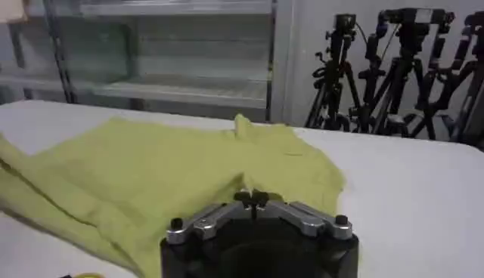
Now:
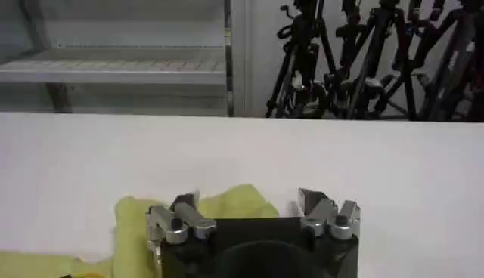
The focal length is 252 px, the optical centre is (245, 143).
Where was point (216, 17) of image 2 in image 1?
[263, 59]
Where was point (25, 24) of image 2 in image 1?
[126, 57]
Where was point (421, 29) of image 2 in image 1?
[443, 76]
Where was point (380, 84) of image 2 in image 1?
[401, 120]
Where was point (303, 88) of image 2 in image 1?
[328, 117]
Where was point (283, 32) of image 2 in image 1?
[317, 73]
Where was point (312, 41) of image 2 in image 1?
[339, 81]
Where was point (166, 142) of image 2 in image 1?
[221, 132]
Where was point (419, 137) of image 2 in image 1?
[384, 145]
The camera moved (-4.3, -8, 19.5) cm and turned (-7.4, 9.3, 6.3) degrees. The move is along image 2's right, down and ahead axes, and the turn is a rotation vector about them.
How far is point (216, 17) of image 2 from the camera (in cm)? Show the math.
In image 1: (263, 59)
Lens distortion: small
With the camera's turn undone = (263, 59) rotated by (7.4, -9.3, -6.3) degrees = (210, 21)
Parallax in x = 210 - 216 = -6 px, too small to triangulate
Depth ≈ 103.5 cm
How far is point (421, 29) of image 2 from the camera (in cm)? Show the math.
In image 1: (443, 76)
Lens distortion: small
With the camera's turn undone = (443, 76) rotated by (7.4, -9.3, -6.3) degrees = (382, 30)
Parallax in x = 382 - 421 = -39 px
Pixels from centre = 382 - 245 = 137 px
Depth = (focal length * move right - pixels from centre * move ahead) / parallax = (252 * (-4.3) - 137 * 19.5) / (-39) = (-1083.6 - 2671.5) / (-39) = -3755.1 / (-39) = 96.3 cm
